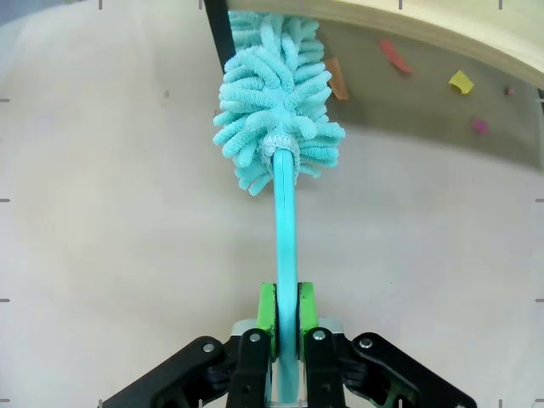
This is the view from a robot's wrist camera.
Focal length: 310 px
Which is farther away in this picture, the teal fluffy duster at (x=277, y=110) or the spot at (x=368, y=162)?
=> spot at (x=368, y=162)
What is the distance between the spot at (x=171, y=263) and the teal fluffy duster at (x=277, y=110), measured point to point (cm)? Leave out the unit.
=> 17.8
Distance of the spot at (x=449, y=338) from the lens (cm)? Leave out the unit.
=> 24.6
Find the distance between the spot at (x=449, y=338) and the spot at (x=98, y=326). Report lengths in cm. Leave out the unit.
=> 34.2
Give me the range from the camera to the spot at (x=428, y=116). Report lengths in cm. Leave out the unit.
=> 28.1
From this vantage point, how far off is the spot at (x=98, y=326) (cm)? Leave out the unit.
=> 25.1
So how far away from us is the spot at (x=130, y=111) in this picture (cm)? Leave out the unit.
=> 28.3
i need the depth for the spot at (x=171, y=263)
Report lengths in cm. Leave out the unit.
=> 26.1
